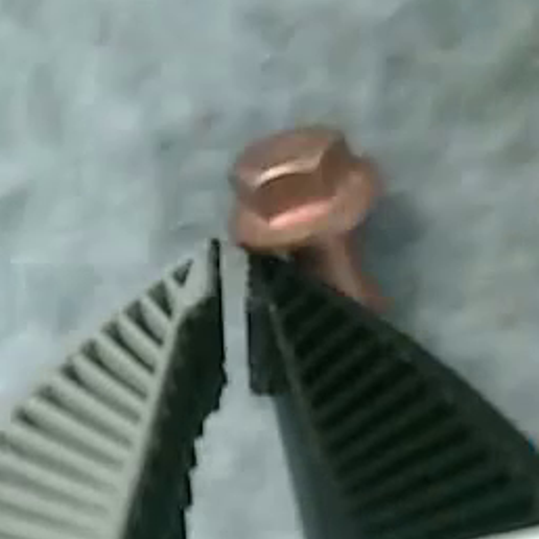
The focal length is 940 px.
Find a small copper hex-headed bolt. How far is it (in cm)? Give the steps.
Location: (301, 184)
Opposite edges: (230, 221), (364, 216)
Size in the image = √((364 − 230)² + (221 − 216)²) = 134 px
Actual size ≈ 1.6 cm
Depth = focal length × actual size / size in the image = 940 × 1.6 / 134 = 11.2 cm
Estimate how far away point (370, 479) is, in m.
0.089
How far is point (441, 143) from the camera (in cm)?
11.8
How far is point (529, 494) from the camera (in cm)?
8.3
